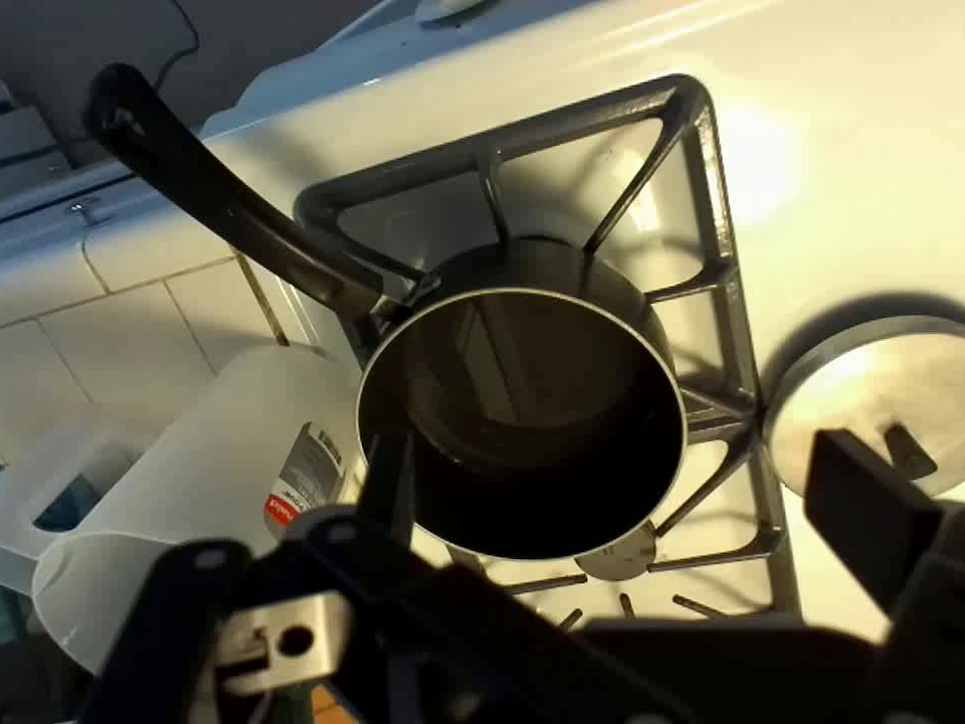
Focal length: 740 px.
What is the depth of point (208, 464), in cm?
40.0
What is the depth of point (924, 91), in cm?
40.4
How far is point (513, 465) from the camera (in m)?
0.51
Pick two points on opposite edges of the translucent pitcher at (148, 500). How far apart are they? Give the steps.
True size ≈ 22.7 cm
Opposite edges: (19, 591), (340, 365)
Size in the image = √((340 - 19)² + (591 - 365)²) = 393 px
